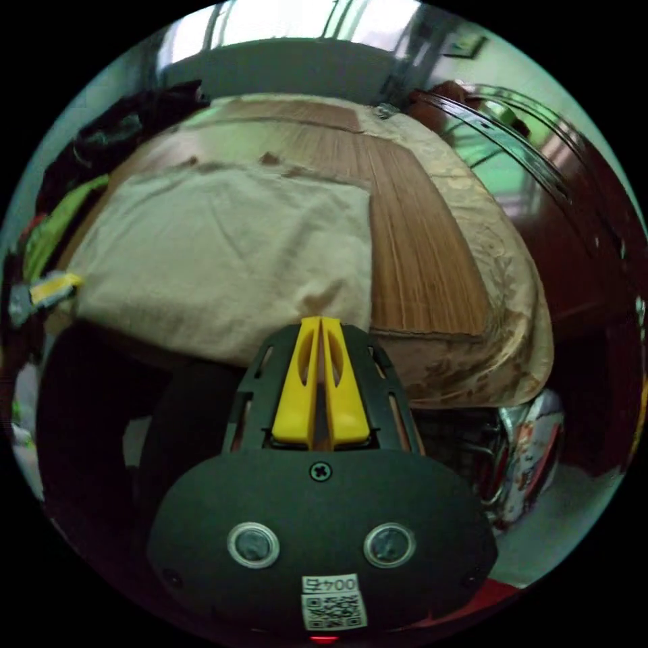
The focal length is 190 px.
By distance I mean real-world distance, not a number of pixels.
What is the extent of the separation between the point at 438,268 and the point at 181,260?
385 millimetres

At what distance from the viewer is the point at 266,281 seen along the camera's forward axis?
20.4cm

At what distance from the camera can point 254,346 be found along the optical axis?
18.6 centimetres

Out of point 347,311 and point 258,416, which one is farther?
point 347,311

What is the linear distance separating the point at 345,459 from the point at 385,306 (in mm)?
209

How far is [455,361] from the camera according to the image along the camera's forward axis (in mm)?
251

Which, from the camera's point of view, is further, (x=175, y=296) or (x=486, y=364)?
(x=486, y=364)

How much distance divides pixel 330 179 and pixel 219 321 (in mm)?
321

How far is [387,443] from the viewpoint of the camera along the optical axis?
5.6 centimetres

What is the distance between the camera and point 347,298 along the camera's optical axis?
0.20 m

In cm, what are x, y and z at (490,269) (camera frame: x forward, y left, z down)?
(29.1, -34.5, -12.4)

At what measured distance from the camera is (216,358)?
0.19 meters

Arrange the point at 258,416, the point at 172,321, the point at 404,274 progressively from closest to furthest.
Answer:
the point at 258,416
the point at 172,321
the point at 404,274

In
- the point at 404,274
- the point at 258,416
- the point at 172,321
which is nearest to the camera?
the point at 258,416

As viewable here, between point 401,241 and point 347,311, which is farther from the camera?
point 401,241

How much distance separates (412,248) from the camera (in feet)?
0.91

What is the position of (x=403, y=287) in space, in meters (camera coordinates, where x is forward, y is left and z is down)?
(0.245, -0.108, -0.058)

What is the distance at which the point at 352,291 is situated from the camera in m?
0.21

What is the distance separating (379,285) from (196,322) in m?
0.23

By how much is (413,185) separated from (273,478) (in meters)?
0.58

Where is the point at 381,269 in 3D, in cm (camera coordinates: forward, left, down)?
(25.1, -7.9, -8.4)

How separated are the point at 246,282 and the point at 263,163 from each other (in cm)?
30.6

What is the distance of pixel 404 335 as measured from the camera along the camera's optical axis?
222mm
